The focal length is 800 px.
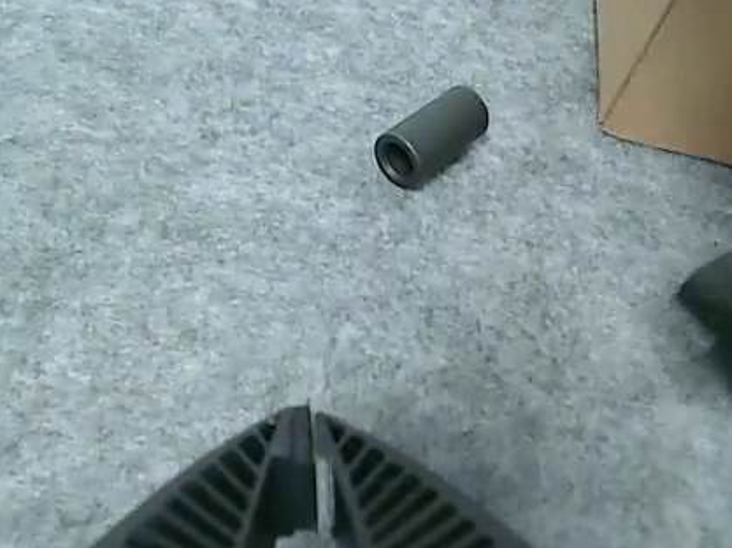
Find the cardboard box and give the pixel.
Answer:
[680,32]

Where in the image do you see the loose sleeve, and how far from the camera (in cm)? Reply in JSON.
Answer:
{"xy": [432, 136], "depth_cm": 19.1}

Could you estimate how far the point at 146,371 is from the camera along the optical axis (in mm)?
163

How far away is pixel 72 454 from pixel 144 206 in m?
0.057

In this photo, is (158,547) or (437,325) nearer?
(158,547)

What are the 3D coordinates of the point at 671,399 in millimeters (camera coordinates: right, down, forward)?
(68, 28, 179)

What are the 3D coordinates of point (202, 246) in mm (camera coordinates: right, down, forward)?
(-37, -6, 178)

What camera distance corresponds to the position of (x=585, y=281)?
19.3 centimetres

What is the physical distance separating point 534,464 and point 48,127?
5.17 inches

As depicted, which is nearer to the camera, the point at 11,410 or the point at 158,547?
the point at 158,547

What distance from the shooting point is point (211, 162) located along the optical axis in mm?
189

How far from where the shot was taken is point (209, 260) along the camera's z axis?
0.580 ft

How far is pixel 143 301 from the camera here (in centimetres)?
16.9

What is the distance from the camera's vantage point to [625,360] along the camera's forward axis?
181 mm

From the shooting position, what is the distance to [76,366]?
16.0 cm

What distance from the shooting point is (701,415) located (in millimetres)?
180

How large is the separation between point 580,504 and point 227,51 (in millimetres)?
138

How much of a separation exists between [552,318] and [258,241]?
2.76 inches
